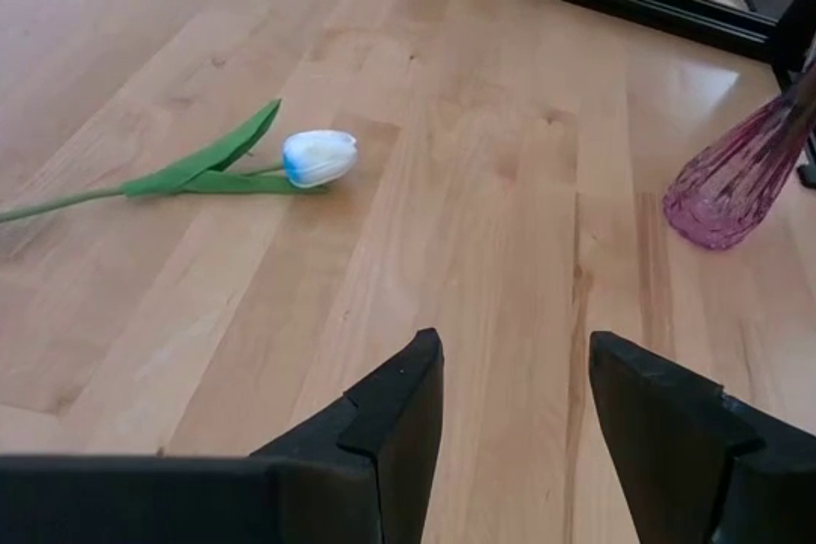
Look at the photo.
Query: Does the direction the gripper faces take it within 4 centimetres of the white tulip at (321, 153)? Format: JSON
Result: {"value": false}
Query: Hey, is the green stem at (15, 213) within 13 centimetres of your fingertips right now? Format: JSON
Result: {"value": false}
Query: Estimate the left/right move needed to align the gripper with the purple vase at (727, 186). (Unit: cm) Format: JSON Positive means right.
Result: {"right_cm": 16.9}
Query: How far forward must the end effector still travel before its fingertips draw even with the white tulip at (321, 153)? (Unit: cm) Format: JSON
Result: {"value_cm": 20.7}
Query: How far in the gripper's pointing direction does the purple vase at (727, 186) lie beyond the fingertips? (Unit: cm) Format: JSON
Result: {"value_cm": 24.8}
